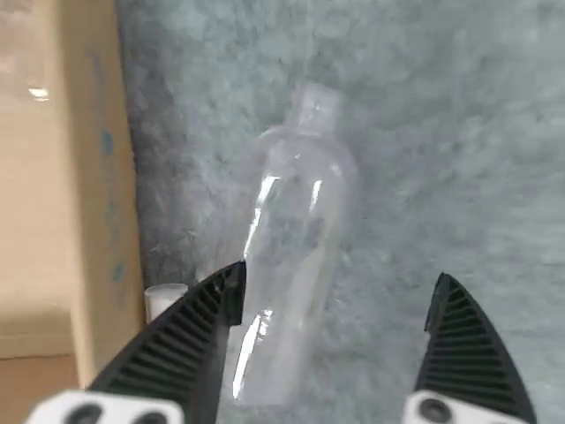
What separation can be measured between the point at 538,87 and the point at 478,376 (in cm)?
13.5

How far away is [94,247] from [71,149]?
0.03 metres

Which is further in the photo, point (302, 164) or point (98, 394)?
point (302, 164)

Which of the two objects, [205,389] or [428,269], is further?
[428,269]

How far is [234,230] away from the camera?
0.17 m

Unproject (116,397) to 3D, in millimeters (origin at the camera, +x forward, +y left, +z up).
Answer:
(75, 33, -35)

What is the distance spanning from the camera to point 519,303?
17.9 centimetres

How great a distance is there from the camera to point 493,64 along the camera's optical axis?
16.5cm

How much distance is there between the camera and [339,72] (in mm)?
165

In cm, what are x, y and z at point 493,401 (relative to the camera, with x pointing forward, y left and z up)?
(7.7, -3.9, -3.6)

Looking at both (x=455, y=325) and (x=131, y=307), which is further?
(x=131, y=307)

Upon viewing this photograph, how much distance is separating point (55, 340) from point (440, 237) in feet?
0.58

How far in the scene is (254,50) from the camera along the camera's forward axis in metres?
0.16

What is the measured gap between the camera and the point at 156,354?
0.301 ft

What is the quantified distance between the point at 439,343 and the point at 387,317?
0.09 m

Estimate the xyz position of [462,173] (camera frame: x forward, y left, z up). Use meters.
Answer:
(0.170, -0.073, 0.017)

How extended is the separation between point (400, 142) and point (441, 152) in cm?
1.8

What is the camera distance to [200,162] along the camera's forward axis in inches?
6.62

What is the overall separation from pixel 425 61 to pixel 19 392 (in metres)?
0.21

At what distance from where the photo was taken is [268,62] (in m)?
0.16

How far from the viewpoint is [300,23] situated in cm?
16.3
